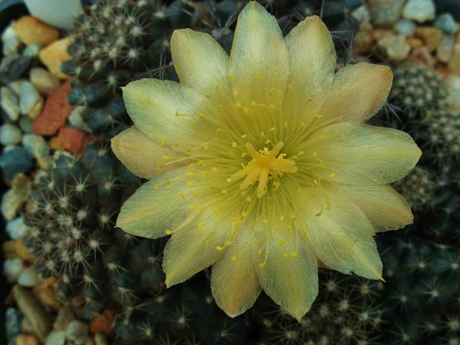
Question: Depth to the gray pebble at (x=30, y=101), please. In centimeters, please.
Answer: 15.1

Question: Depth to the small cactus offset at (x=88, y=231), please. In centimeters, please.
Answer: 12.8

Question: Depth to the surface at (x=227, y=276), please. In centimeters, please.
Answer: 10.9

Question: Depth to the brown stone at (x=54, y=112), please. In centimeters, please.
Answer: 15.0

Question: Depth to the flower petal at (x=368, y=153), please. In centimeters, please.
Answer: 10.6

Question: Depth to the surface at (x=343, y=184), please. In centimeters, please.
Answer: 10.9

